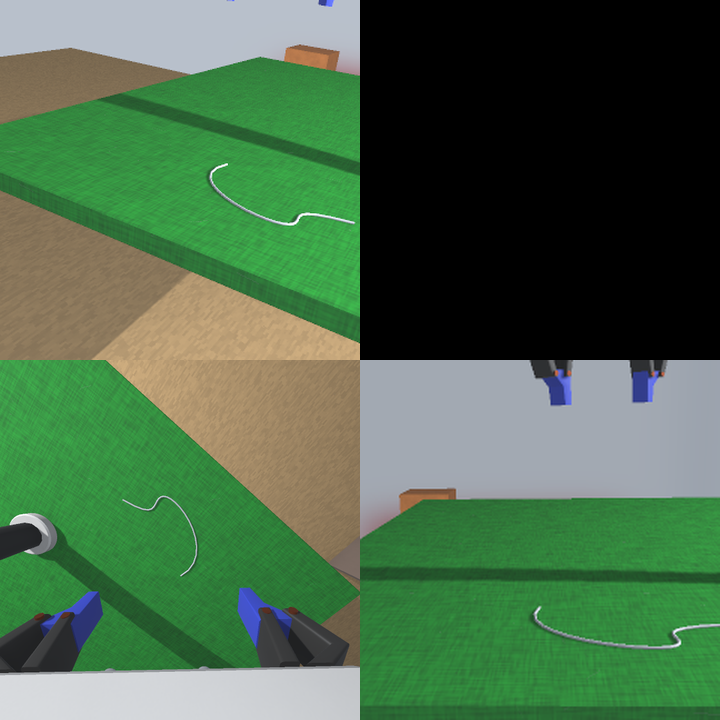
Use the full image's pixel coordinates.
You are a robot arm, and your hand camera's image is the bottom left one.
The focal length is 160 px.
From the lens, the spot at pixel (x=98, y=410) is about 0.294 metres away.
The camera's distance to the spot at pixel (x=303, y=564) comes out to 0.364 metres.
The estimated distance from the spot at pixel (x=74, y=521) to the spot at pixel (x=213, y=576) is 0.337 metres.
